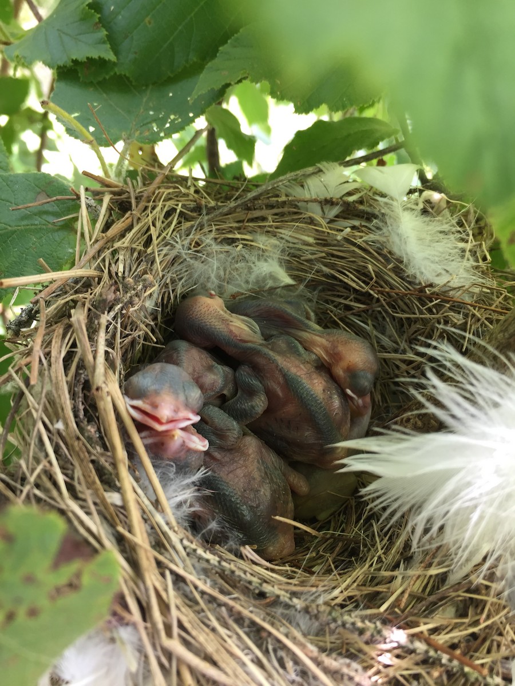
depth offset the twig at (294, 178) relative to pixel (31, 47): 26 millimeters
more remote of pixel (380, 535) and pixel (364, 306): Pixel (364, 306)
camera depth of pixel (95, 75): 162 millimeters
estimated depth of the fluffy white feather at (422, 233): 178 millimeters
